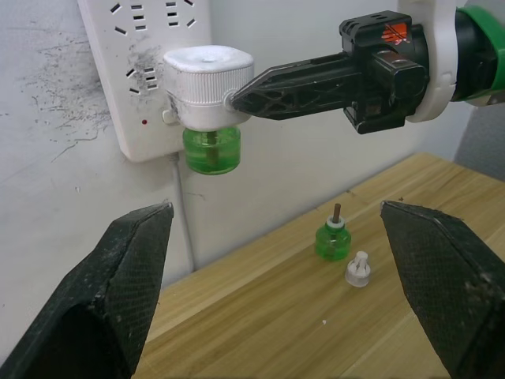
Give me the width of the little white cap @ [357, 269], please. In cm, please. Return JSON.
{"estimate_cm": 2.7}
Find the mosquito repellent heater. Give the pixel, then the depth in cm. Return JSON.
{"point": [206, 83], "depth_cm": 18.4}
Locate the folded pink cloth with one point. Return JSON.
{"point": null}
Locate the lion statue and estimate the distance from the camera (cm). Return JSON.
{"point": null, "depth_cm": null}
